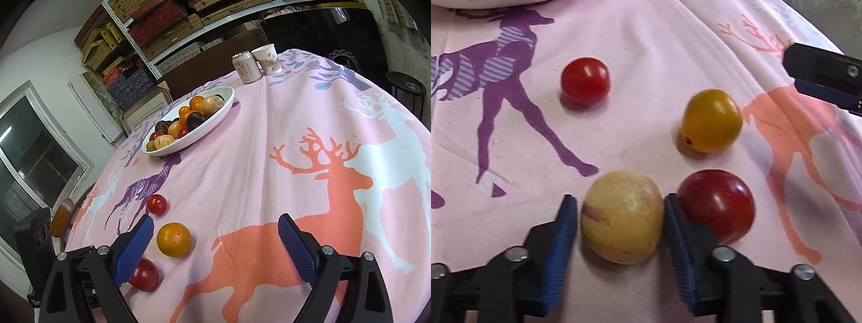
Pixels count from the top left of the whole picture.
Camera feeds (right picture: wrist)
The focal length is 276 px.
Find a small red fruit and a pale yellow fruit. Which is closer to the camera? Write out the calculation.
Small red fruit: at (585, 81), depth ≈ 15.6 cm
Pale yellow fruit: at (623, 217), depth ≈ 9.2 cm
Compare the depths: 9.2 < 15.6
Answer: pale yellow fruit
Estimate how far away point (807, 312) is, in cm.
4.5
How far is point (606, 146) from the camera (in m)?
0.15
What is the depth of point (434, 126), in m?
0.14
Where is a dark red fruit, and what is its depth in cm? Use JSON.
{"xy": [717, 205], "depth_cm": 10.1}
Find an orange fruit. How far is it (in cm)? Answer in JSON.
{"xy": [711, 120], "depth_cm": 14.1}
